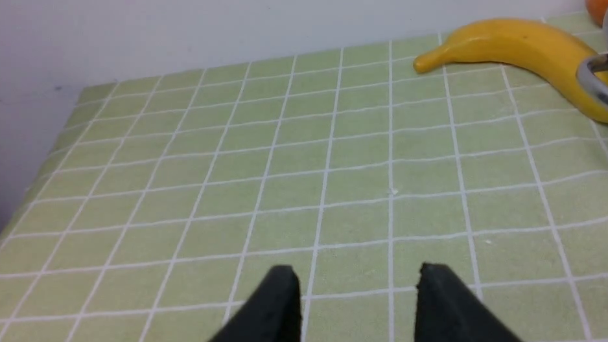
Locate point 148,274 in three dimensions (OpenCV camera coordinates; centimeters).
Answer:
(-9.6, 6.4, 37.3)

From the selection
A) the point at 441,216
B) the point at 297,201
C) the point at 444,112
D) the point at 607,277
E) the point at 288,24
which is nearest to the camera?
the point at 607,277

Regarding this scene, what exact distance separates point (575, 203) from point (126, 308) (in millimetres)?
272

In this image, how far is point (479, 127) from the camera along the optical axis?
1.374ft

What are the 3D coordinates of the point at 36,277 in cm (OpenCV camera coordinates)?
(-17.1, 6.9, 39.3)

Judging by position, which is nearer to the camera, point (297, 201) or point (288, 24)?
point (297, 201)

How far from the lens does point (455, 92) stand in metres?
0.464

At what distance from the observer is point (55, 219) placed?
1.446ft

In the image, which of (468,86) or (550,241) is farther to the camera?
(468,86)

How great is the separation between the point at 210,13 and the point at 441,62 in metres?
0.220

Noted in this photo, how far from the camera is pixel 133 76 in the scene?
60.7cm

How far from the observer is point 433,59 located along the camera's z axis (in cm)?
49.2

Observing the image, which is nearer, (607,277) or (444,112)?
(607,277)

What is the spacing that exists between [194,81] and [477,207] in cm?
32.5

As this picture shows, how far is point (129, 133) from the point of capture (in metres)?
0.520

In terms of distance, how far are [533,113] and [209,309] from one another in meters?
0.263

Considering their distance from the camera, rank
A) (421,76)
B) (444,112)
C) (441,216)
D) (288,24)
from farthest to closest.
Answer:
(288,24) > (421,76) > (444,112) > (441,216)

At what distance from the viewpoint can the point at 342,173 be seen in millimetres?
412

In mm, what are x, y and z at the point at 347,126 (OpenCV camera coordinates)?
(34, -35, 458)

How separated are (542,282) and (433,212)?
81 millimetres

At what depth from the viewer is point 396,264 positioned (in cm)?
33.3

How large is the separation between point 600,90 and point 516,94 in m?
0.133

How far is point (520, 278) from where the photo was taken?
1.003 feet
